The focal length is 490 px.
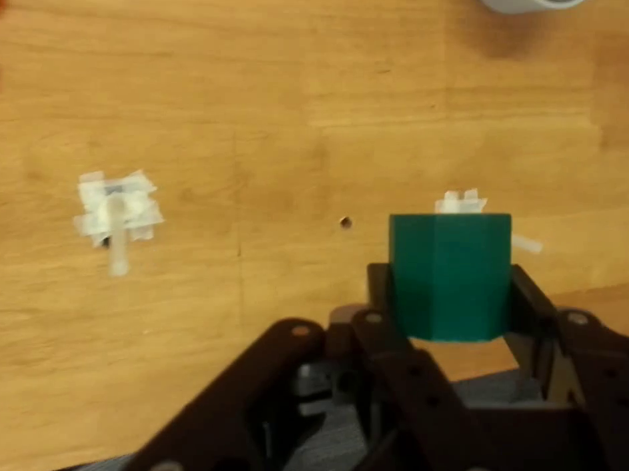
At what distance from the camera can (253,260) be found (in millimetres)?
350

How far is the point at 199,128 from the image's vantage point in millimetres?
321

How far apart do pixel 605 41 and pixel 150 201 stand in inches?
15.17

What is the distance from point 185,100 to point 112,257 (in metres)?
0.110

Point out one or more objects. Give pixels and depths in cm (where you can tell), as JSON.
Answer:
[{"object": "gray pot", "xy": [520, 4]}, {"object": "green block", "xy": [451, 276], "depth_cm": 14.2}]

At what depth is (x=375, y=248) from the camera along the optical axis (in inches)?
14.82

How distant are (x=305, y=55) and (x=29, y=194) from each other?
0.190m

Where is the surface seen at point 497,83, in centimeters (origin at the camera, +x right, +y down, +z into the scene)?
(14.4, -12.0, 37.6)

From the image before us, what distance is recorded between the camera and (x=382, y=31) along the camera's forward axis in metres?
0.341

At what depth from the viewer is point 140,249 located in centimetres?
32.7

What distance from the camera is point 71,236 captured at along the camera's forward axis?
31.4 cm

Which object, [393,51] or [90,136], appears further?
[393,51]

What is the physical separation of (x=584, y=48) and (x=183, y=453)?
1.441 feet

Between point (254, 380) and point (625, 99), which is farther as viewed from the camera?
point (625, 99)

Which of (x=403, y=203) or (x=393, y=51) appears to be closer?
(x=393, y=51)

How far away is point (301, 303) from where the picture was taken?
1.207ft

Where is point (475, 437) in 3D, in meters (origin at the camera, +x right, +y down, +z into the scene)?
(0.025, 0.032, 0.075)

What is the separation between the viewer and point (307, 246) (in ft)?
1.181
